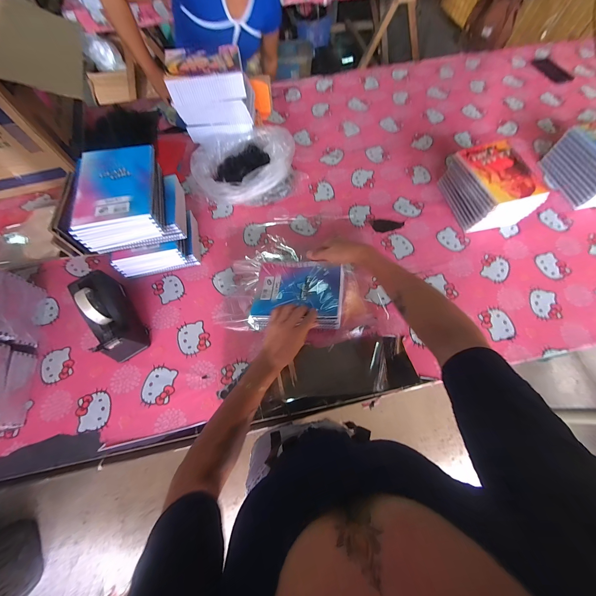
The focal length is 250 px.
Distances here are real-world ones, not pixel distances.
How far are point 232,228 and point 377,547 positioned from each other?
0.736 m

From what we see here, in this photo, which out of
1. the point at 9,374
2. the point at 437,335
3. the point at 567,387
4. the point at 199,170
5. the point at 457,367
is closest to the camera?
the point at 457,367

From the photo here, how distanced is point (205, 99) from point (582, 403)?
225.5 cm

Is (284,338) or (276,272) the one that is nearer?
(284,338)

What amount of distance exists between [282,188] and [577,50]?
1.545 m

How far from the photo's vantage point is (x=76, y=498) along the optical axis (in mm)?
1225

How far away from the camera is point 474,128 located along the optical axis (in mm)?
928

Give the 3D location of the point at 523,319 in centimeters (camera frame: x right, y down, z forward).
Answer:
(56.6, 5.3, 63.6)

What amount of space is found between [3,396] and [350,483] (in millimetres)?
723

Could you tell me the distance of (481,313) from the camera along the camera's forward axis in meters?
0.642

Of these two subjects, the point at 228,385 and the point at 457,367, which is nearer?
the point at 457,367

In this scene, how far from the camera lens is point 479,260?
2.301 feet

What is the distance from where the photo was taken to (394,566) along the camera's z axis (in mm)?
181

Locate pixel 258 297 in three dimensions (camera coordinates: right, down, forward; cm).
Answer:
(-9.3, 0.0, 59.7)

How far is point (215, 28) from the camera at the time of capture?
87.7 cm

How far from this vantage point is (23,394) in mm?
576

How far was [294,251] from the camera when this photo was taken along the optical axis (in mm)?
716

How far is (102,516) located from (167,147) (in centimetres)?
173.8

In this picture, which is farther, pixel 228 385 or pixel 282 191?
pixel 282 191

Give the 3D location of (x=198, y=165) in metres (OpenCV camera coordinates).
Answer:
(-0.302, -0.401, 0.770)

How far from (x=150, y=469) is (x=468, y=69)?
94.34 inches

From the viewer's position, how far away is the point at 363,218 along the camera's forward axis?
29.87 inches

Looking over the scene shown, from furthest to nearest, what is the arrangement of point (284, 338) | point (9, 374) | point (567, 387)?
point (567, 387), point (9, 374), point (284, 338)
